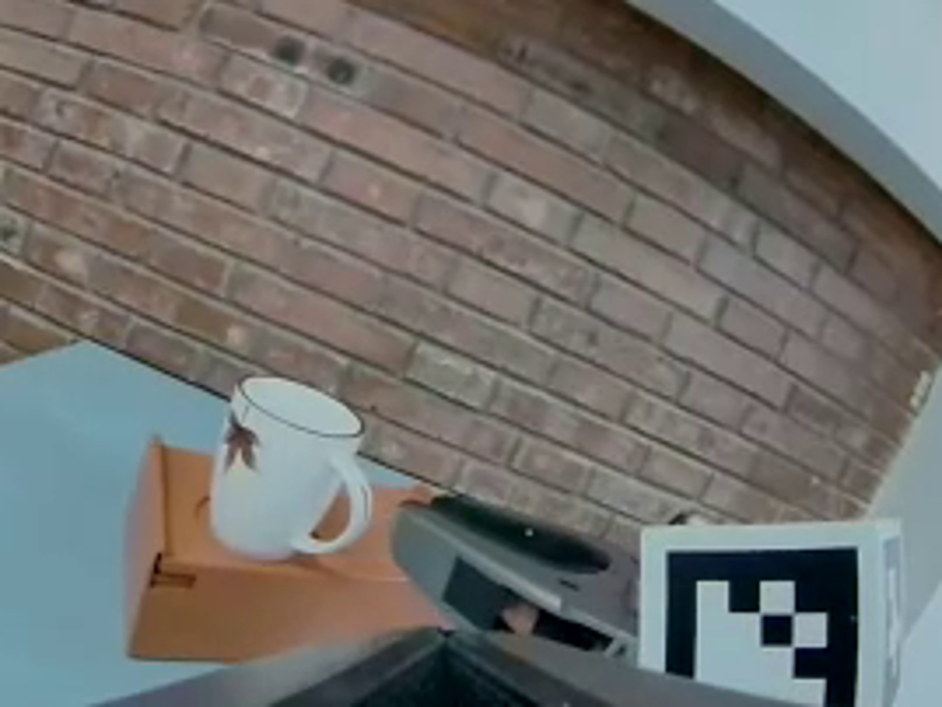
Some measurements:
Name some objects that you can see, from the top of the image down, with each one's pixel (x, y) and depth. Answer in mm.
- white mug: [288, 446], 260 mm
- orange cardboard box: [187, 596], 255 mm

